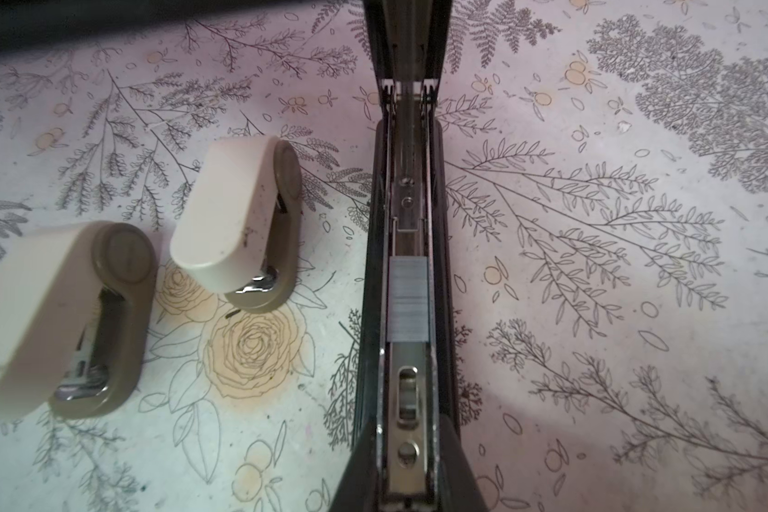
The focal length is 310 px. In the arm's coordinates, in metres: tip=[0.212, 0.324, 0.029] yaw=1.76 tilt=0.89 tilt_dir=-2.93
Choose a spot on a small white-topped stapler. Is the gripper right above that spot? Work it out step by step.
Small white-topped stapler: pixel (235, 238)
Going straight down, the gripper lands at: (405, 435)
Offset right in the image ≈ -0.052 m
Offset up in the image ≈ 0.053 m
Image right, in the arm's axes = (cos(yaw), sin(yaw)) = (cos(1.76), sin(1.76)) = (-0.188, 0.982)
Image up, in the arm's axes = (-sin(yaw), cos(yaw)) = (-0.982, -0.188)
Move = offset right × image right + offset up × image up = -0.052 × (-0.188, 0.982) + 0.053 × (-0.982, -0.188) = (-0.042, -0.061) m
Target = tip + move = (0.212, 0.324) + (-0.042, -0.061) = (0.170, 0.263) m
Distance to move = √((-0.042)² + (-0.061)²) = 0.074 m
Lined up (within 0.02 m)? 0.074 ≥ 0.02, so no
